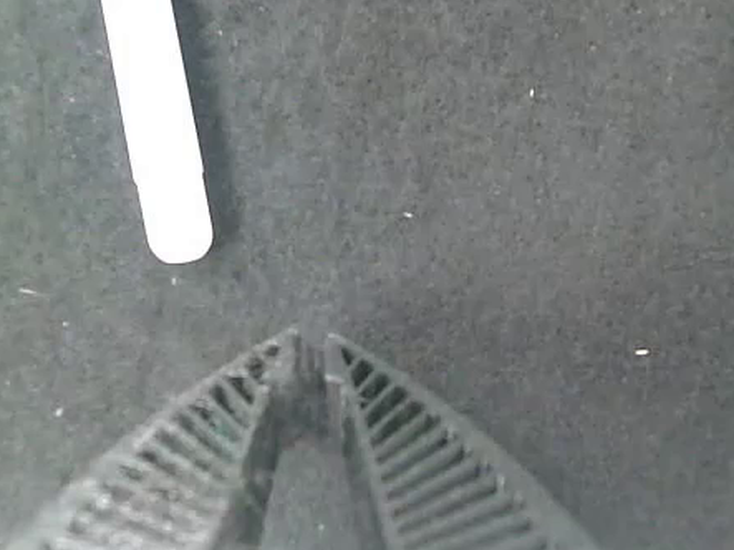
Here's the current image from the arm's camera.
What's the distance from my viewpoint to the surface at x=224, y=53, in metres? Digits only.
0.142
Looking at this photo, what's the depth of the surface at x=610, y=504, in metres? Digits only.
0.139
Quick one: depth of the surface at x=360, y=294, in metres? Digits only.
0.140
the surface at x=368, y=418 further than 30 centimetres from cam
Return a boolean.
False
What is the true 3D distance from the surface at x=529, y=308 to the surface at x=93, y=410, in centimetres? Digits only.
8.5
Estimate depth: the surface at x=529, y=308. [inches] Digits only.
5.5
